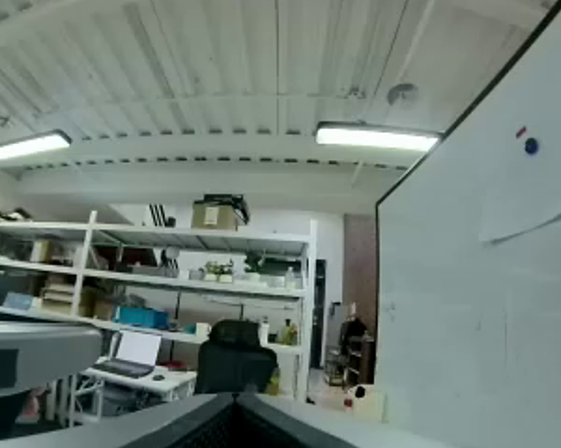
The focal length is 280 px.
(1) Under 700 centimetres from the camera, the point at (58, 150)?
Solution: yes
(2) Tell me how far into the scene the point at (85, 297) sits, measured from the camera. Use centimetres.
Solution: 204.5 centimetres
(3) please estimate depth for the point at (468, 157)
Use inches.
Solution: 25.6 inches
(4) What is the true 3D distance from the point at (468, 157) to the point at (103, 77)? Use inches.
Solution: 97.0 inches
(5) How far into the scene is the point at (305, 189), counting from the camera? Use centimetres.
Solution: 300.8 centimetres
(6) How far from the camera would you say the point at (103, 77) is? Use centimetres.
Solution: 190.0 centimetres
